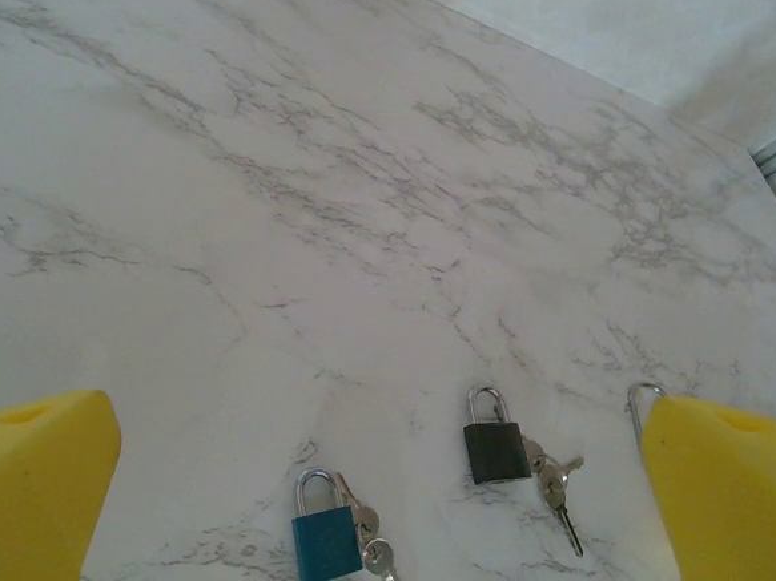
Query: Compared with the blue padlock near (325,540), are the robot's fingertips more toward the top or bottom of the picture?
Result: The robot's fingertips are closer to the top edge than the blue padlock near (325,540).
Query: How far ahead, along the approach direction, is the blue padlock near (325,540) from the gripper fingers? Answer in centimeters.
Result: I'd say 5.4 centimeters.
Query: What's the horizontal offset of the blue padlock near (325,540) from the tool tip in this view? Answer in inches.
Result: Looks like 0.8 inches left.
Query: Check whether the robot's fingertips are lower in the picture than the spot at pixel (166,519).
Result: No.
